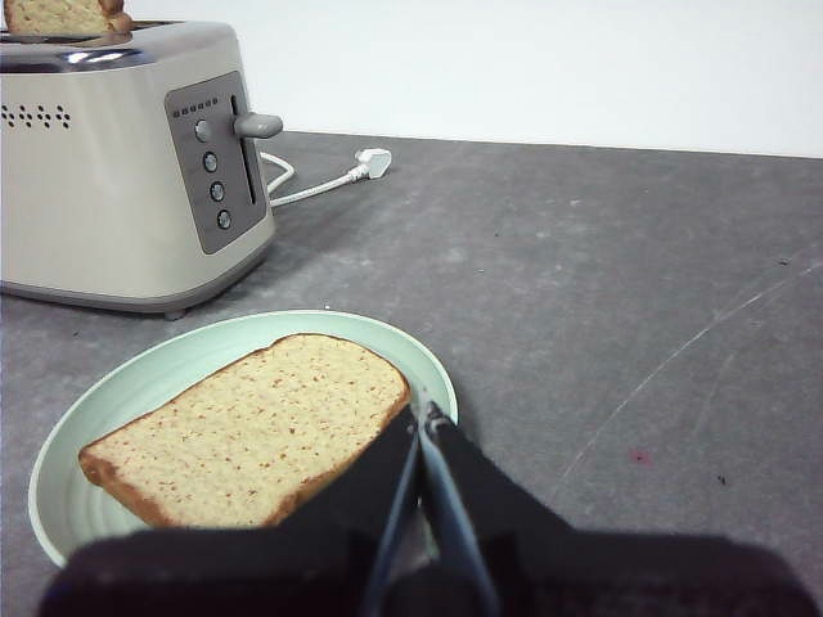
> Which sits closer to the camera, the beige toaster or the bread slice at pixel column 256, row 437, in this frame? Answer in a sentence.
That's the bread slice.
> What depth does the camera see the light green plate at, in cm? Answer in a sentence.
It's about 25.5 cm away.
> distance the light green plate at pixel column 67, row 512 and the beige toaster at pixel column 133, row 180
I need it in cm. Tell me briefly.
approx 19.7 cm
